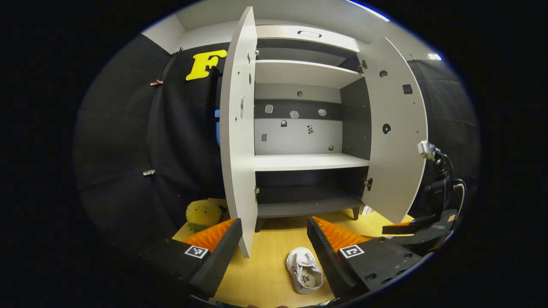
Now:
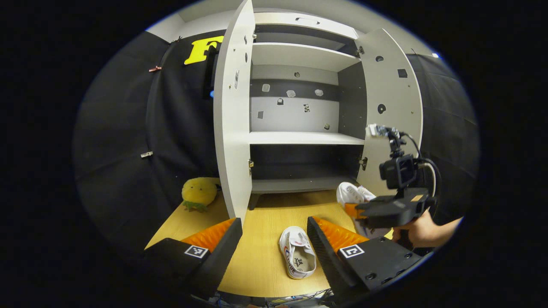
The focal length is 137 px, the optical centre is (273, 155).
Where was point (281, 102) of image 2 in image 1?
[284, 123]
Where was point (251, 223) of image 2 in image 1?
[258, 244]
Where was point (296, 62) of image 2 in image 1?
[298, 80]
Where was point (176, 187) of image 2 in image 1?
[179, 207]
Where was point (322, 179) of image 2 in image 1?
[327, 201]
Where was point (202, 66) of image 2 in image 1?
[205, 83]
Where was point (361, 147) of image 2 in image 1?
[366, 168]
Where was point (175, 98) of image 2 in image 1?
[178, 116]
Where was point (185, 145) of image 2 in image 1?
[188, 165]
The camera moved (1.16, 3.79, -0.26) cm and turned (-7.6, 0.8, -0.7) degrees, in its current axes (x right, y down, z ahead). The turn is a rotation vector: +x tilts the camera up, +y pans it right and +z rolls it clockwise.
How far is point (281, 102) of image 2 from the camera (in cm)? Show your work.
Match in image 1: (284, 123)
Lens distortion: too large to triangulate
Depth ≈ 66.6 cm
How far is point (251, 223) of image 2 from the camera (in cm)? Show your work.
Match in image 1: (258, 244)
Lens distortion: too large to triangulate
Depth ≈ 44.0 cm
